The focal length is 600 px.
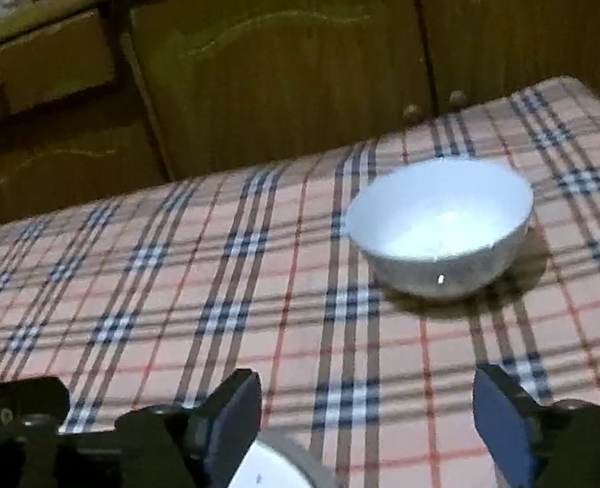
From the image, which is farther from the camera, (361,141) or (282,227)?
(361,141)

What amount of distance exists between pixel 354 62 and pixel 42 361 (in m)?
0.493

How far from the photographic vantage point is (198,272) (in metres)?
0.516

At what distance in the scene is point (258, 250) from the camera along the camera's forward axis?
522mm

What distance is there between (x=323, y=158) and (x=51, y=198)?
0.475 metres

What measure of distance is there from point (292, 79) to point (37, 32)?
0.360 metres

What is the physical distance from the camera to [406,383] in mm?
354

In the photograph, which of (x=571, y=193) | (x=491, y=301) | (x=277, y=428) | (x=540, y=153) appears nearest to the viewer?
(x=277, y=428)

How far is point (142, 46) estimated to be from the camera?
0.738 meters

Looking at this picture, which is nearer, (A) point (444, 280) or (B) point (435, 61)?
(A) point (444, 280)

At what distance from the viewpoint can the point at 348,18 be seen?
0.683 meters

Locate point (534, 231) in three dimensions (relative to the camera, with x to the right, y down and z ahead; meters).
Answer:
(0.181, -0.009, 0.439)

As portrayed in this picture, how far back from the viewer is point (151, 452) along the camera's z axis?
83 mm

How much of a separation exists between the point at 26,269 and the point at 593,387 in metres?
0.557

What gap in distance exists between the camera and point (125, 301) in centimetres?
50.5

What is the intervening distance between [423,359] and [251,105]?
489 millimetres

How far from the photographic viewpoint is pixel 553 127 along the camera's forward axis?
56.4 centimetres

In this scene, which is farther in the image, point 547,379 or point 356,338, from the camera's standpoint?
point 356,338

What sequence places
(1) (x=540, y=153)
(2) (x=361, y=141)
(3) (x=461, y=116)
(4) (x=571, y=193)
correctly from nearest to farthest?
1. (4) (x=571, y=193)
2. (1) (x=540, y=153)
3. (3) (x=461, y=116)
4. (2) (x=361, y=141)

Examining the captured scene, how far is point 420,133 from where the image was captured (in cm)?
63.1

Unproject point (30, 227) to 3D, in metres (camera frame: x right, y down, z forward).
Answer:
(-0.337, -0.019, 0.694)

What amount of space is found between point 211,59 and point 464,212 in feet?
1.436

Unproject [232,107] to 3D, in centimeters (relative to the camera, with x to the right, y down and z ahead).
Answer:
(-9.0, -17.7, 76.7)
